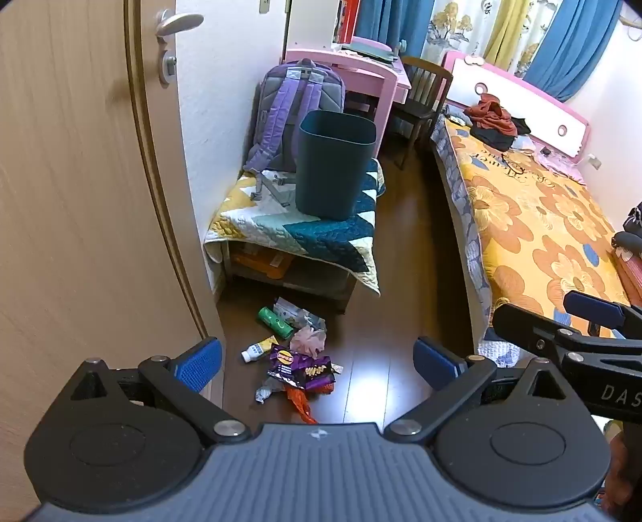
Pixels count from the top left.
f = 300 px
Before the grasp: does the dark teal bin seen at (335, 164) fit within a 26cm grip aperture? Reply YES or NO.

YES.

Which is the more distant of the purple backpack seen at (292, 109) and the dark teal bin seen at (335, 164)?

purple backpack

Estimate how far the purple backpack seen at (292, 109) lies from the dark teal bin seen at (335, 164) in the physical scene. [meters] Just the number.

0.342

